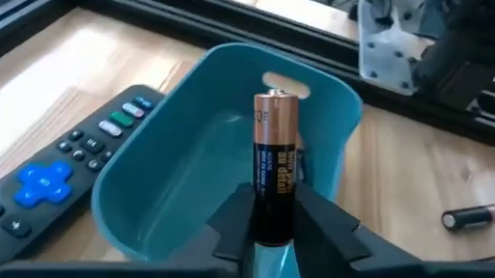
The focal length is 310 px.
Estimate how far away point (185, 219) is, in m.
0.185
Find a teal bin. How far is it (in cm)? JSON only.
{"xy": [178, 167], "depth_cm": 20.2}
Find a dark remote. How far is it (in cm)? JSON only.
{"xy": [0, 228], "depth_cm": 14.6}
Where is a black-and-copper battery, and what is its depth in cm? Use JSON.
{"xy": [275, 103], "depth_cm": 9.0}
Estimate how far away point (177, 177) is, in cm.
19.9
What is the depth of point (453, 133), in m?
0.296
